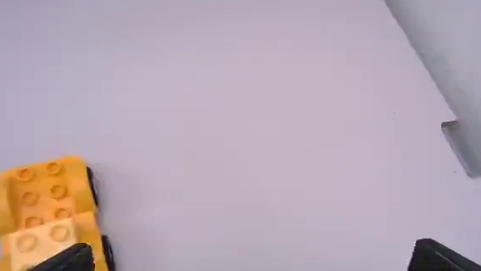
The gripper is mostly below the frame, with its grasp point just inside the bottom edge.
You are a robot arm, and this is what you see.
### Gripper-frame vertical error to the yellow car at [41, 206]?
5.4 centimeters down

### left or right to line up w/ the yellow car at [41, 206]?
Left

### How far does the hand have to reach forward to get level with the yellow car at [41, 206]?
Roughly 9.4 centimeters

